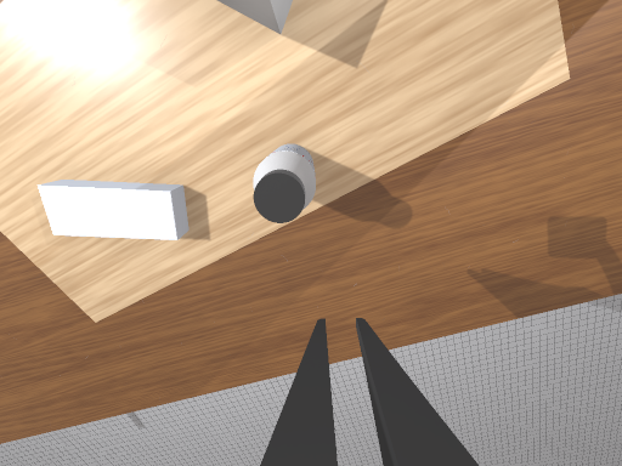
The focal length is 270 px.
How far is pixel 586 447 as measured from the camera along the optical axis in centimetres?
144.0

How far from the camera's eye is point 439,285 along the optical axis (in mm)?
331

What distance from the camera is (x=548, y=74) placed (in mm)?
247

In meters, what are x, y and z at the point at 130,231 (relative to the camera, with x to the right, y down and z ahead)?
(-0.177, -0.002, 0.269)

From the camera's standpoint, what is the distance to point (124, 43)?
0.24 m

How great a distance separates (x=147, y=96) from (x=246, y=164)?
105 mm

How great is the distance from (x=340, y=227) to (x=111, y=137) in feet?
0.80

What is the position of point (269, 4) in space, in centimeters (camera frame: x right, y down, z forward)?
(-2.7, -14.7, 17.6)

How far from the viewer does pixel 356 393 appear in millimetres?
1276

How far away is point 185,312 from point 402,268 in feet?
0.89

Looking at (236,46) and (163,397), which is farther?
(163,397)

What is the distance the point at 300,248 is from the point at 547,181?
10.57 inches

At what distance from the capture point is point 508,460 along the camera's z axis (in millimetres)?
1476

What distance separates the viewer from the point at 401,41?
0.24 metres

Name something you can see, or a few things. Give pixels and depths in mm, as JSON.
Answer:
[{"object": "bottle", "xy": [284, 187], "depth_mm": 156}, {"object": "block", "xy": [116, 209], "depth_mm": 261}]

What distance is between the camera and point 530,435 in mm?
1399

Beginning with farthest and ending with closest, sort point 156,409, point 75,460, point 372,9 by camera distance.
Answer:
point 75,460, point 156,409, point 372,9

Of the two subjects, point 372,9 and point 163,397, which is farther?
point 163,397
